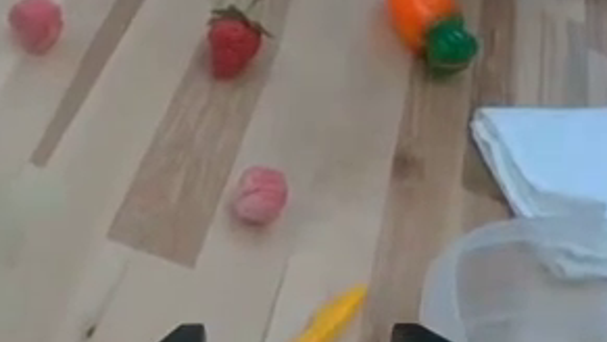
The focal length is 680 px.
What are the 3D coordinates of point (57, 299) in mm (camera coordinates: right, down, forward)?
(-112, 58, 294)

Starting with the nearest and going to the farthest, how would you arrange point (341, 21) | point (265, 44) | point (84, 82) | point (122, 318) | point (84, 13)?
point (122, 318), point (84, 82), point (84, 13), point (265, 44), point (341, 21)

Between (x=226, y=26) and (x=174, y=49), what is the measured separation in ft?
0.125

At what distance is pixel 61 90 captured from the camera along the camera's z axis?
1.211 feet

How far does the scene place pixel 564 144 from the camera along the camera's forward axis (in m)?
0.448

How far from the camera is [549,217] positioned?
36.9 centimetres

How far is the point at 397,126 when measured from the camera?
1.412 ft

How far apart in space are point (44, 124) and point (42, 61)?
47 mm

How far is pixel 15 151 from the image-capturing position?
33.5cm

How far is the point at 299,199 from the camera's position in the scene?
1.217ft

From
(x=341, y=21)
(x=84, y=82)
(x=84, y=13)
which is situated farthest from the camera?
(x=341, y=21)

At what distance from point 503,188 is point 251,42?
172 mm

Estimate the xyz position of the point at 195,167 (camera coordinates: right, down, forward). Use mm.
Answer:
(-59, -1, 363)

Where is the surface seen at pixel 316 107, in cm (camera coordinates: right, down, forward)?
(0.6, -3.8, 41.9)

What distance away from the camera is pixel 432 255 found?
0.375 metres

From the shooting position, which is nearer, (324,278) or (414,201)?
(324,278)

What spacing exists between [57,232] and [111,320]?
0.053 metres

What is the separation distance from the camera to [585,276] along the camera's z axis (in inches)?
15.26

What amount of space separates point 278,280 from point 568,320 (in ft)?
0.529

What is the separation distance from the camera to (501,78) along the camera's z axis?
1.612 feet

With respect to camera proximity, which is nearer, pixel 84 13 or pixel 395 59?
pixel 84 13

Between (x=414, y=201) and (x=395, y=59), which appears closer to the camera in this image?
(x=414, y=201)

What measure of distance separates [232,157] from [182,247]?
0.067 metres
